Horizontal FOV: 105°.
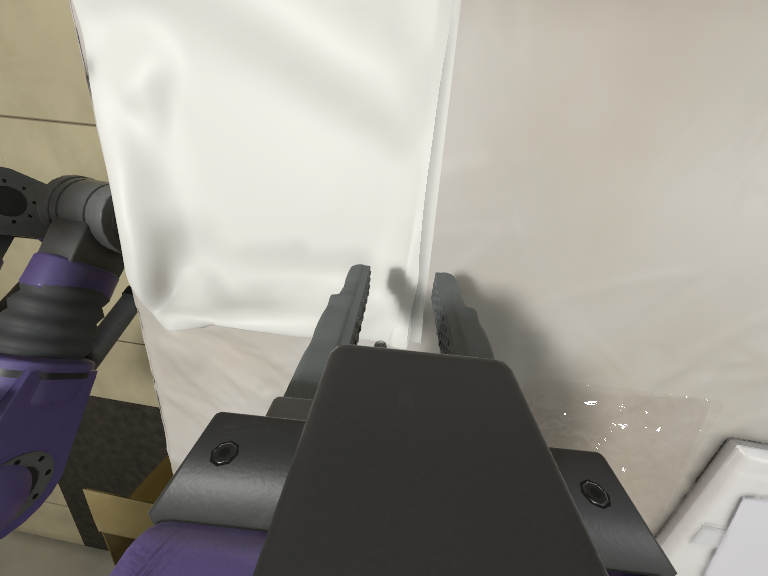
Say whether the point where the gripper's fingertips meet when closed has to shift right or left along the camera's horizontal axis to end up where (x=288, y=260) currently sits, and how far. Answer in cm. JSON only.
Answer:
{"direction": "left", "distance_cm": 8.6}

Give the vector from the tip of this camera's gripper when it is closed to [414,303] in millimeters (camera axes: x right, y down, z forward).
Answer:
(14, 16, 65)

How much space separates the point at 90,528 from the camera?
143.5cm

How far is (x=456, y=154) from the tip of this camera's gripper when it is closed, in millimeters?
98

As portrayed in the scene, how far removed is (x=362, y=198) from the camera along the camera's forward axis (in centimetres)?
21.2

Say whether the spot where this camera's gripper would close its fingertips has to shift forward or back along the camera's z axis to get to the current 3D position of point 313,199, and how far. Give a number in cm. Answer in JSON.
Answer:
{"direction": "forward", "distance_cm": 4.7}

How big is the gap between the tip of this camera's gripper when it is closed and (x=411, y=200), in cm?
6.9

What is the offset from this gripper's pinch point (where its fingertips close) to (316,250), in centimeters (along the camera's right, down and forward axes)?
(-6.3, -2.6, 6.1)

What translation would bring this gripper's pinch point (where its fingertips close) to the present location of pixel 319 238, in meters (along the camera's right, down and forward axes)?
(-0.059, -0.035, 0.057)

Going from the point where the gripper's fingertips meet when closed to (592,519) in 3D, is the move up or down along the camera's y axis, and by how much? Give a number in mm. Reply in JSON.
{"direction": "down", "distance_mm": 42}

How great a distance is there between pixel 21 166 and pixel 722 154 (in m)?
1.408

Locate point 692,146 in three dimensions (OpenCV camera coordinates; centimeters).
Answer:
(18.9, -8.7, 18.0)

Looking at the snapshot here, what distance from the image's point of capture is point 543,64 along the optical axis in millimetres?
175

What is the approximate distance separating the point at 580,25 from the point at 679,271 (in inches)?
6.75

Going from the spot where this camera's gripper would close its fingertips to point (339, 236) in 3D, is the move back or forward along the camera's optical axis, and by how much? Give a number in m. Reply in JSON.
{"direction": "forward", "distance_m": 0.055}

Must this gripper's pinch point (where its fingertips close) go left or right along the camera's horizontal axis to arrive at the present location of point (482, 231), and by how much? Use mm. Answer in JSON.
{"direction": "right", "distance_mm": 61}

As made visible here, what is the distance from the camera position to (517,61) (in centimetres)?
17.6

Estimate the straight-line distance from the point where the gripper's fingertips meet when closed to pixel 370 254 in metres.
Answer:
0.064

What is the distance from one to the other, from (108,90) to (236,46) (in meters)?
0.093

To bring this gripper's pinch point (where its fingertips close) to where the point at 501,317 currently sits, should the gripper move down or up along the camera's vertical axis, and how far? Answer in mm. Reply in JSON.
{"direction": "down", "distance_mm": 27}
